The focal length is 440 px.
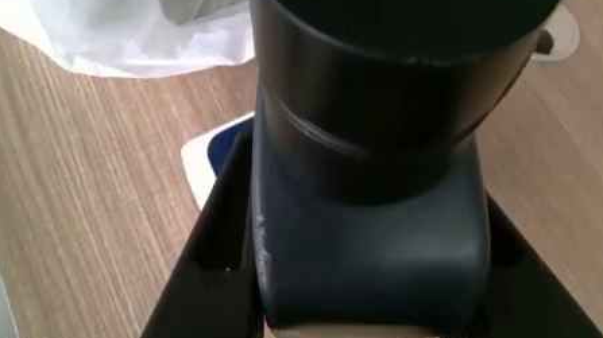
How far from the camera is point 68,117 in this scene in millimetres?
289

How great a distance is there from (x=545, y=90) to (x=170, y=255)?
10.49 inches

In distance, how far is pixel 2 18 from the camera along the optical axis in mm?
248

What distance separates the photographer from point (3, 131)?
0.29m

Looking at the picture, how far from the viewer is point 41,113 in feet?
0.95

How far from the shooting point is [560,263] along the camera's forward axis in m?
0.26

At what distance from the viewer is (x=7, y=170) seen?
278 mm

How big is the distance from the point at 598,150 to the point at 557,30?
0.09 metres

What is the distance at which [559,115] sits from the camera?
29.1cm

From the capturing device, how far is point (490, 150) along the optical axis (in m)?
0.28

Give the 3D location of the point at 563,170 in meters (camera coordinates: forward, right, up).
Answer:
(0.279, 0.166, -0.001)

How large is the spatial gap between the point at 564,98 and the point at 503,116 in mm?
46

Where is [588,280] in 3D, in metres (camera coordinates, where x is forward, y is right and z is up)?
(0.260, 0.169, -0.066)

